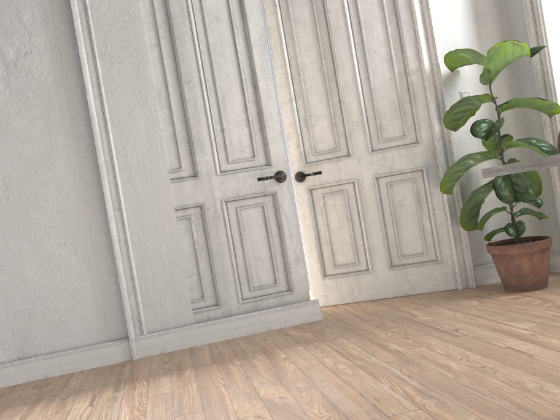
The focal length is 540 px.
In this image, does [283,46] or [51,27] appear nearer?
[51,27]

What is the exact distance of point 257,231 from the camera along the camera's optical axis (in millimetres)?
3625

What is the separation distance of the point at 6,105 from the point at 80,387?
1740 mm

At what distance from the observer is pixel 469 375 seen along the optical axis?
6.98ft

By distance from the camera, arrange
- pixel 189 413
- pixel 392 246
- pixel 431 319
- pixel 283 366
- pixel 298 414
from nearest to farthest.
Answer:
pixel 298 414 → pixel 189 413 → pixel 283 366 → pixel 431 319 → pixel 392 246

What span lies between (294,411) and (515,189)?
2.10 metres

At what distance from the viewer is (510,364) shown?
2176 mm

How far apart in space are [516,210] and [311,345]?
6.50 ft

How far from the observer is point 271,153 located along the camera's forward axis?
364cm

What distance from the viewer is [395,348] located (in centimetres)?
266

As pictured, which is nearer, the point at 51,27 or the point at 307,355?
the point at 307,355

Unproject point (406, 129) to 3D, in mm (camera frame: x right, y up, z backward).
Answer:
(902, 577, -3927)

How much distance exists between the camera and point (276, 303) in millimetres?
3611

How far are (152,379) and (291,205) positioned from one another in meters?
1.45

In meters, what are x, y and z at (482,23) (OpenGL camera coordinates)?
(1.46, 1.35, -3.99)

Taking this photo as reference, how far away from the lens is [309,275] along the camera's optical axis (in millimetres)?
4106

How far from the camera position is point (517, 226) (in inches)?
135

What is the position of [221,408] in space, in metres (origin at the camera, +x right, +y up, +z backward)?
(-0.24, -0.81, -2.21)

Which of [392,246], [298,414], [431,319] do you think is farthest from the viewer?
[392,246]

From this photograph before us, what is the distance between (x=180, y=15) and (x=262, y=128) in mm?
898

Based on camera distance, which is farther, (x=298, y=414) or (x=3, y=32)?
(x=3, y=32)

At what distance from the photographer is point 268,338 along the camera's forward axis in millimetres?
3343

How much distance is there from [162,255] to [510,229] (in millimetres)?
2187
